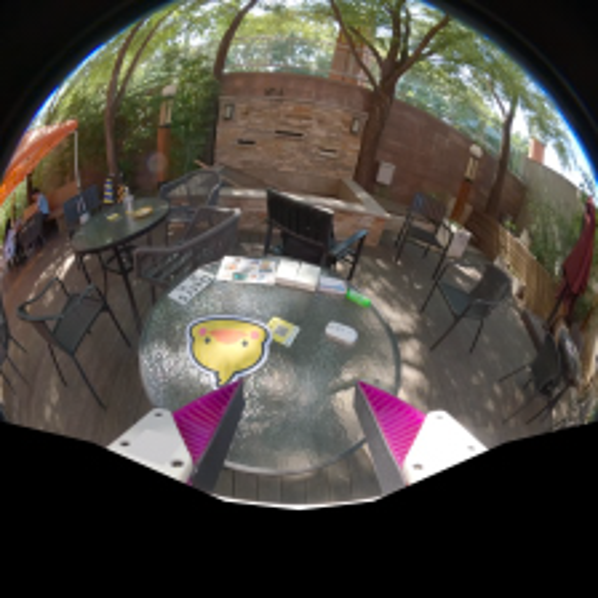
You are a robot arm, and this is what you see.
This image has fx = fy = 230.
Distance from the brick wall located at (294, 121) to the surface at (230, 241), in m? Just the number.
3.386
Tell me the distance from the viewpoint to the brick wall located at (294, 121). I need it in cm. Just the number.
317.3
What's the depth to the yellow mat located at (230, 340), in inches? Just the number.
24.3
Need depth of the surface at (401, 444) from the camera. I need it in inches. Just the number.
3.0
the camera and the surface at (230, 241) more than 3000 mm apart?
nope
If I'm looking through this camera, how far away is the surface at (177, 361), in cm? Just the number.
53.3
